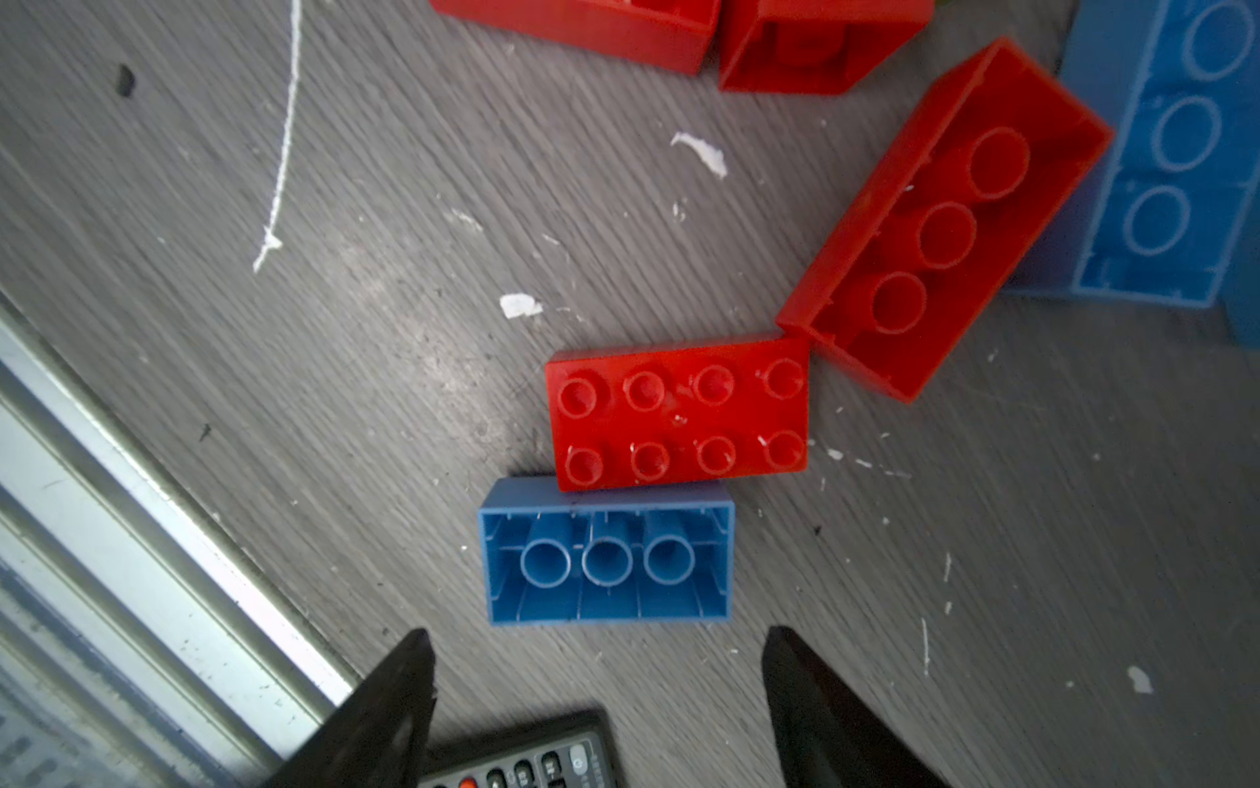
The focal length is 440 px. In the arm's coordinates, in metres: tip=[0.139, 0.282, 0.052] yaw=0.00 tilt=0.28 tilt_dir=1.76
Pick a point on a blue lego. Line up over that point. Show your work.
Blue lego: at (606, 553)
Where the gripper would land: (604, 590)
Error right in the picture ≈ 0.000 m
Error up in the picture ≈ 0.007 m
Picture right, in the arm's axes = (cos(yaw), sin(yaw)) = (cos(0.00), sin(0.00)) = (1.000, 0.000)
Picture up, in the arm's axes = (-sin(yaw), cos(yaw)) = (0.000, 1.000)
Move = error right × picture right + error up × picture up = 0.000 × (1.000, 0.000) + 0.007 × (0.000, 1.000) = (0.000, 0.007) m
Target = tip + move = (0.139, 0.282) + (0.000, 0.007) = (0.139, 0.289) m
Distance to move = √(0.000² + 0.007²) = 0.007 m
Lined up to begin with (within 0.02 m)? 0.007 < 0.02, so yes
